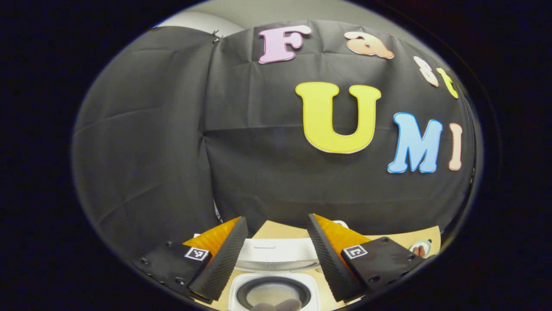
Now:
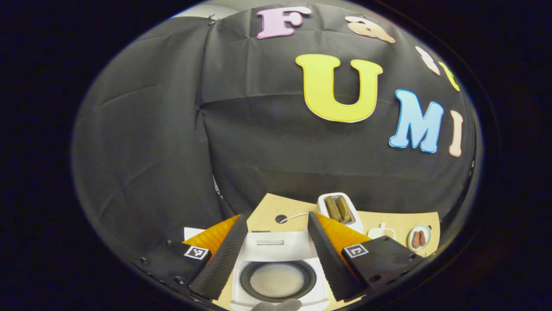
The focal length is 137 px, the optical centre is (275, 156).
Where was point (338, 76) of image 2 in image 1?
[336, 105]
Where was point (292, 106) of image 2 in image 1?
[292, 138]
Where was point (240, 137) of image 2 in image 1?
[241, 166]
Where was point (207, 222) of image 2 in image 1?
hidden
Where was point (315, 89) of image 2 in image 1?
[315, 121]
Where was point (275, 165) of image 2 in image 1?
[275, 195]
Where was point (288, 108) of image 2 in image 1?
[288, 140]
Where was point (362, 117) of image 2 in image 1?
[360, 147]
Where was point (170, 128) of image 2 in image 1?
[173, 152]
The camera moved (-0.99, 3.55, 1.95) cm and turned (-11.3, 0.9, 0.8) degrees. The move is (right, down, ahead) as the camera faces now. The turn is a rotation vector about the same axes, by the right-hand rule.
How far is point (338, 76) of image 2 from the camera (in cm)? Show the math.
Same point in image 1: (336, 105)
Lens distortion: too large to triangulate
Estimated depth ≈ 43.3 cm
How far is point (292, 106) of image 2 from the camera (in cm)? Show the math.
Same point in image 1: (292, 138)
Lens distortion: too large to triangulate
Estimated depth ≈ 55.6 cm
